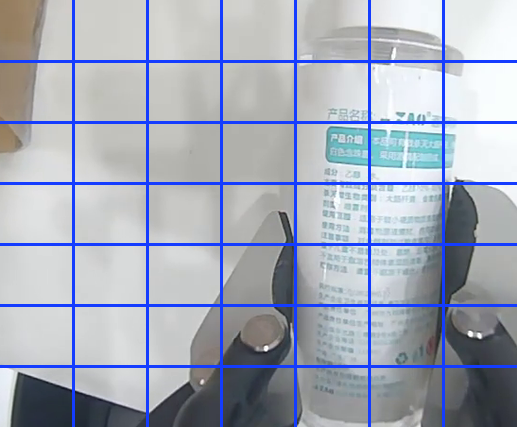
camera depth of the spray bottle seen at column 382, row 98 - 9.0 cm
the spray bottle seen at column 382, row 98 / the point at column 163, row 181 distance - 10.4 cm
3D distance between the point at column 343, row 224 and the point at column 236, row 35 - 8.7 cm
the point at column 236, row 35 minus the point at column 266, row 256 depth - 4.6 cm
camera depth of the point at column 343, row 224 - 9.8 cm
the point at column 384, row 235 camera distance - 9.6 cm
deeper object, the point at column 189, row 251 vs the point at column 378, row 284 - the point at column 189, row 251
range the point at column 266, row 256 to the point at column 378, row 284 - 2.8 cm
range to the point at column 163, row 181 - 17.5 cm
